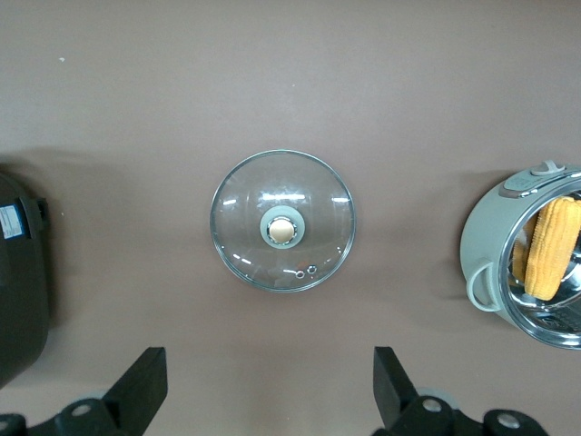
wrist cam up-down from the tool axis to the lid located at 284,233 - 12 mm up
the lid located at 284,233 forward separation from the jaw tips along the tool axis - 371 mm
